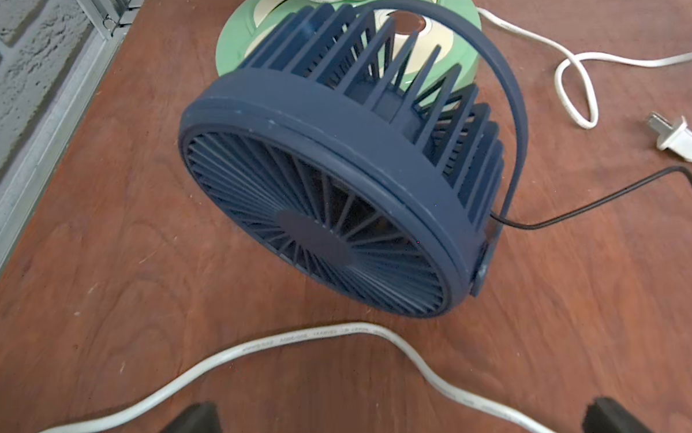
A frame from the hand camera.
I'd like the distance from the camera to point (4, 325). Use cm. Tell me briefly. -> Around 25 centimetres.
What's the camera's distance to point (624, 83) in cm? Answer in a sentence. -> Its depth is about 26 centimetres.
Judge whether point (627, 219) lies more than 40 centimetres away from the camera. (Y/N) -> N
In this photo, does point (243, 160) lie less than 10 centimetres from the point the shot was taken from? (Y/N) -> N
